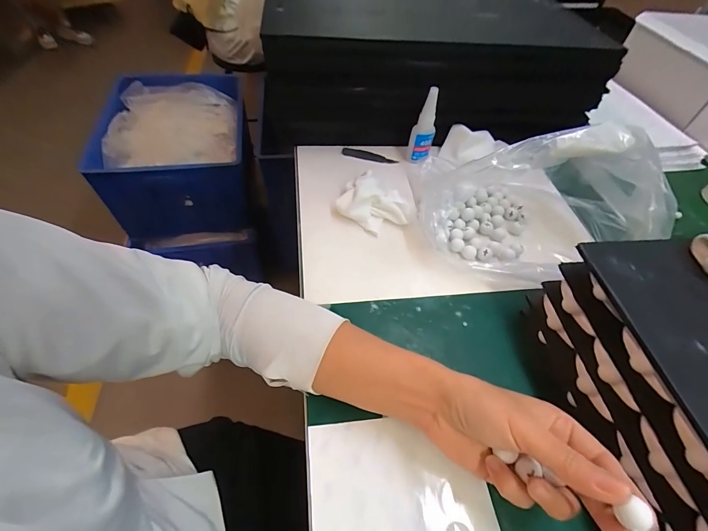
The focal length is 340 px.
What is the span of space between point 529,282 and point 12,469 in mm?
442

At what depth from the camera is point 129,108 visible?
1.034 m

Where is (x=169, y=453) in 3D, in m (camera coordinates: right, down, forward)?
(-0.207, 0.210, 0.382)

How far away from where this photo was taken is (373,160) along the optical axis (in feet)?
1.669

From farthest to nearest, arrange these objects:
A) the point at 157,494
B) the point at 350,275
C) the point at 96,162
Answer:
1. the point at 96,162
2. the point at 350,275
3. the point at 157,494

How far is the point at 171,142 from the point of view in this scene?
95.5 cm

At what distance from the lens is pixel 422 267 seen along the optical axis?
0.433 meters

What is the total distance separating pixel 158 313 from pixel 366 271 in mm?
264

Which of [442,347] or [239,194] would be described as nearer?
[442,347]

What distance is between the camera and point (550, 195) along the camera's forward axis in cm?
49.3

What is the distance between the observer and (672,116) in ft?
2.563

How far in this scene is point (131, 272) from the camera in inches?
9.12

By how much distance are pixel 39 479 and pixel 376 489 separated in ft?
0.683

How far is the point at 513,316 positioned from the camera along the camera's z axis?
0.371 m

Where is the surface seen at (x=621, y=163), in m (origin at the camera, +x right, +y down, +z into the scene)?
(0.289, -0.110, 0.369)

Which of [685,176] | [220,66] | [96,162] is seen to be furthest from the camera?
[220,66]

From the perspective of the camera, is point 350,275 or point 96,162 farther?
point 96,162

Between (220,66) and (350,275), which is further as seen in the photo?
(220,66)

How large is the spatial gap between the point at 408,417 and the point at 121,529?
0.204 metres

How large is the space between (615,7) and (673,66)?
502 millimetres

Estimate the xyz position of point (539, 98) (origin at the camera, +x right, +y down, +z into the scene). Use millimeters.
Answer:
(297, -267, 546)

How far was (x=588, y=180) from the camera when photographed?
1.559ft

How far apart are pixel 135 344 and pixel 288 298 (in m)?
0.119
